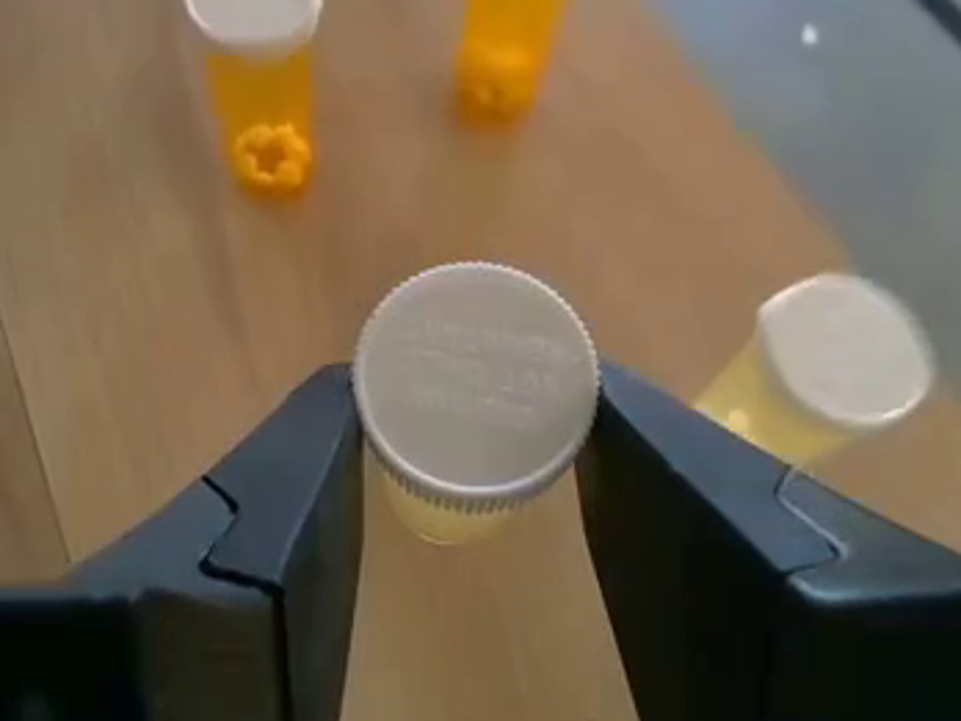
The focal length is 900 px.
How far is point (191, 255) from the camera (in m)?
0.217
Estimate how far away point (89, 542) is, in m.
0.184
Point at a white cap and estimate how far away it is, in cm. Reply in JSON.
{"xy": [476, 354], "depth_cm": 9.5}
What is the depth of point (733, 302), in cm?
21.7
